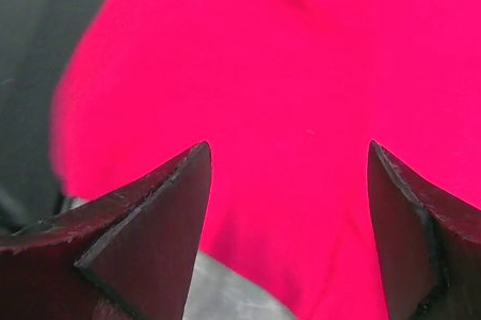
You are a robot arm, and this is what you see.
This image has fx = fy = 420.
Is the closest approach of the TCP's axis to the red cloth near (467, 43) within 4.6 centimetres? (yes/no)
no
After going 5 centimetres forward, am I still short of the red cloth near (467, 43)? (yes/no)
yes
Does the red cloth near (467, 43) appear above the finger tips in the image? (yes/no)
yes
